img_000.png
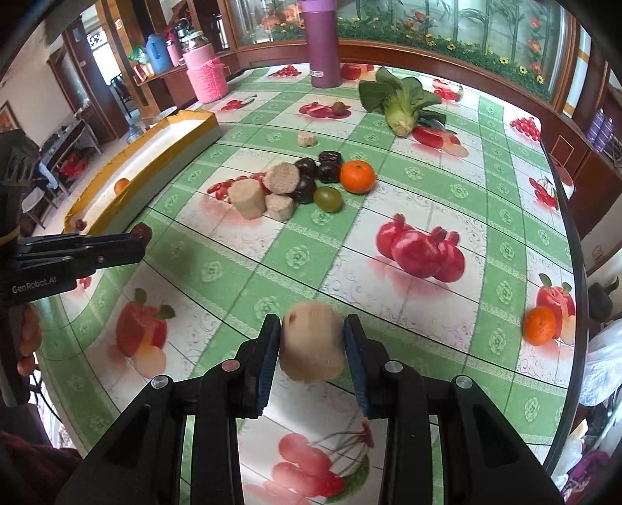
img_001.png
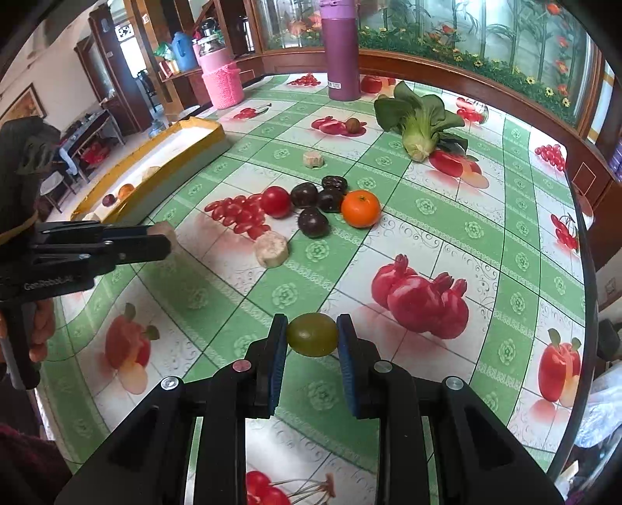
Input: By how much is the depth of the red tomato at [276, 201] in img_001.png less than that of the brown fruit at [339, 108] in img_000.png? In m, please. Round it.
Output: 0.10 metres
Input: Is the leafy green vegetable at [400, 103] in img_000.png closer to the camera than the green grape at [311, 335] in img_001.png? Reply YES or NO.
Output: NO
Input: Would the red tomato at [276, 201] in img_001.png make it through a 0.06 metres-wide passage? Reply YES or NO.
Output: YES
